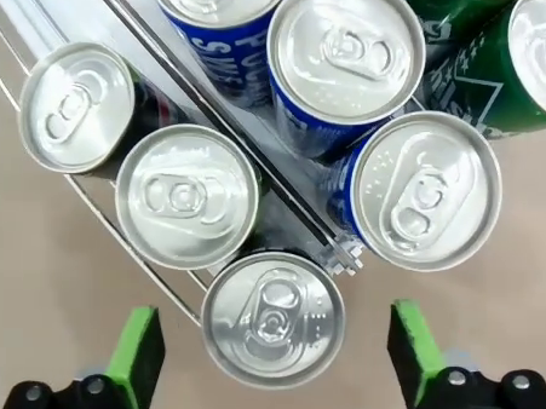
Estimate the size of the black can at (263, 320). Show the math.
Physical span ≈ 5.2 cm
Opposite edges: (202, 320), (344, 320)
Span in pixels = 344 - 202 = 142 px
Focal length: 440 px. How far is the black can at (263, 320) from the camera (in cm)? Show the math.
Distance = focal length * physical span / span in pixels = 440 * 5.2 / 142 = 16.1 cm
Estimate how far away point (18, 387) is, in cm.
8.8
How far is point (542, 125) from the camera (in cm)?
14.9
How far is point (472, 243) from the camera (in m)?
0.134
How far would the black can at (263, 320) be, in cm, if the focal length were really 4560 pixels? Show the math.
Distance = focal length * physical span / span in pixels = 4560 * 5.2 / 142 = 167.0 cm
